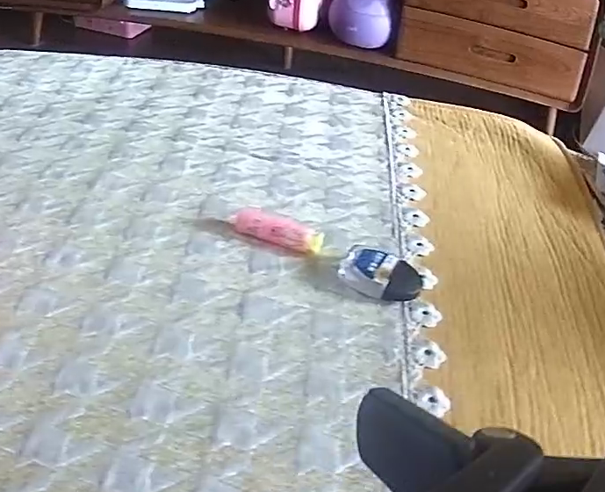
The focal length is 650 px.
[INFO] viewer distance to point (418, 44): 160 cm
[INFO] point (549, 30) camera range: 150 cm
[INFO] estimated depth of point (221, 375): 34 cm
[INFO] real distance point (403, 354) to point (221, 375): 11 cm
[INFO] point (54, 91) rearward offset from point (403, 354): 21 cm
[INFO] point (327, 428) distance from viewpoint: 32 cm
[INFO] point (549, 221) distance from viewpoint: 51 cm
